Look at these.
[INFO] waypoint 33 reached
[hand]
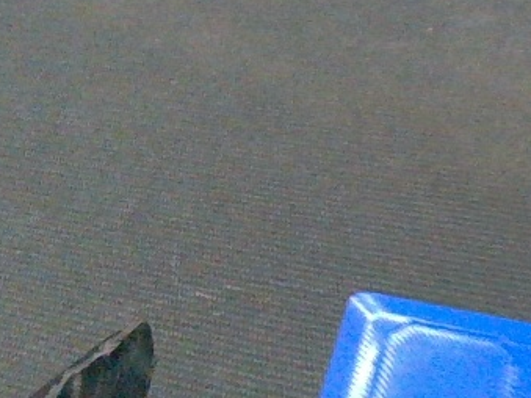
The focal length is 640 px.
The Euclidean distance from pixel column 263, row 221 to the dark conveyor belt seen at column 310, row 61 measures 8.8 centimeters.
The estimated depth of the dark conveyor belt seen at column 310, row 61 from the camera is 28.2 centimeters.
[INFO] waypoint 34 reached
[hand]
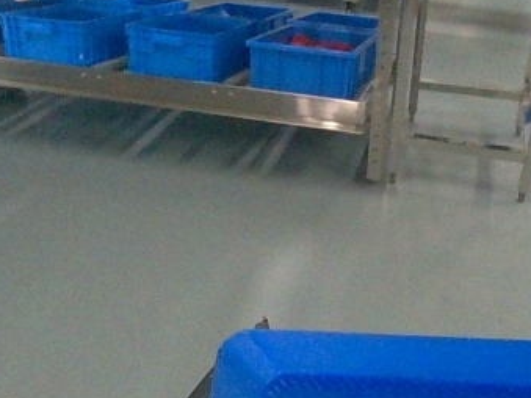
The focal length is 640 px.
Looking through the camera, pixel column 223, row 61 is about 221.4 centimeters away.
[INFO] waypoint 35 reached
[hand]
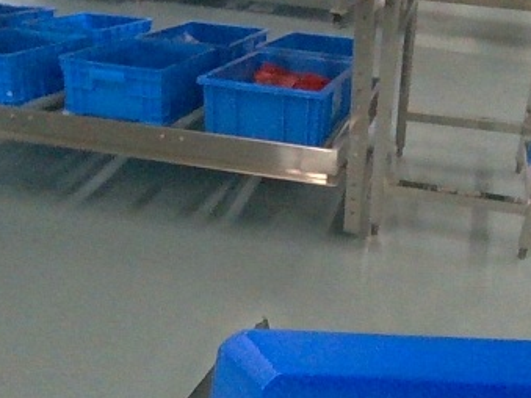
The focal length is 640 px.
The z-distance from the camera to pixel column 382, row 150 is 183.3 centimeters.
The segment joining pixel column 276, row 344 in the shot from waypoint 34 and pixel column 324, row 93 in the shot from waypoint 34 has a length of 199.0 centimeters.
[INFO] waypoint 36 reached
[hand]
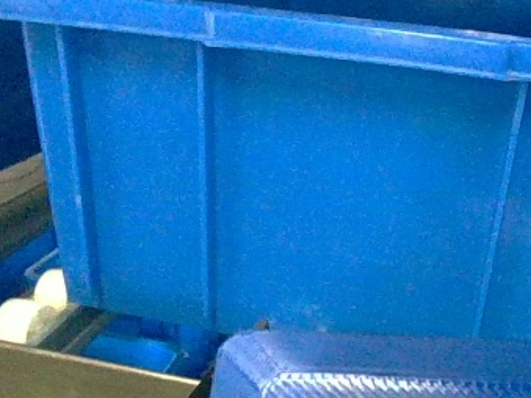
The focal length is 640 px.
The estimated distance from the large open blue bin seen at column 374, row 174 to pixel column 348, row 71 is 4.6 centimeters.
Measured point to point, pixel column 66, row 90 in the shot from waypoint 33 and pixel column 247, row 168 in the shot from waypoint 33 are 10.2 centimeters apart.
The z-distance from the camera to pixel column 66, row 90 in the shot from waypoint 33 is 30.0 centimeters.
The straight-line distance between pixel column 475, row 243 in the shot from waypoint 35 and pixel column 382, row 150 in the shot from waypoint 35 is 43.9 centimeters.
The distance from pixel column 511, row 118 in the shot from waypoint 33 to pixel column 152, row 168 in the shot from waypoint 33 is 14.2 centimeters.
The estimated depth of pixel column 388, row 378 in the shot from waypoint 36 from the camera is 6.4 centimeters.
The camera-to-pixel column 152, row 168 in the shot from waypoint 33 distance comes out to 25.9 centimeters.
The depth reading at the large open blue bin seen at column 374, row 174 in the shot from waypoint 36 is 26.9 centimeters.
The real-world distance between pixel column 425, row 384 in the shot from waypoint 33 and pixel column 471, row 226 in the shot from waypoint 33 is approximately 12.7 centimeters.
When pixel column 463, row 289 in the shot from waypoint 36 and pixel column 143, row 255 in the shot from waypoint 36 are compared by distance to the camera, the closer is pixel column 463, row 289 in the shot from waypoint 36.
